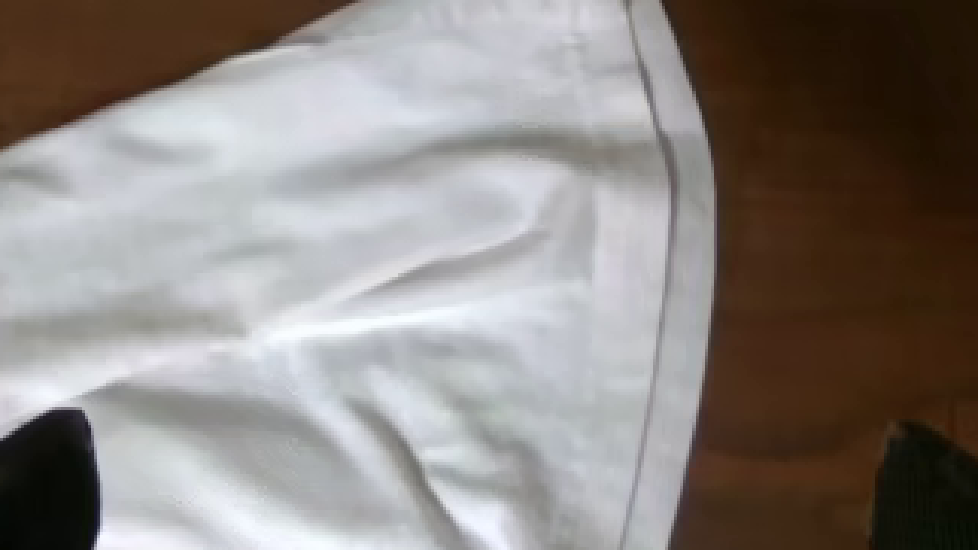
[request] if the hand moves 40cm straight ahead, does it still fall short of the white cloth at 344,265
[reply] no
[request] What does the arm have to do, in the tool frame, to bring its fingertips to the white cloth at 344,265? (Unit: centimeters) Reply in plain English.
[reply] In the end effector's own frame, reaching the white cloth at 344,265 takes a move of 4.4cm to the left, 9.1cm down and 18.6cm forward.
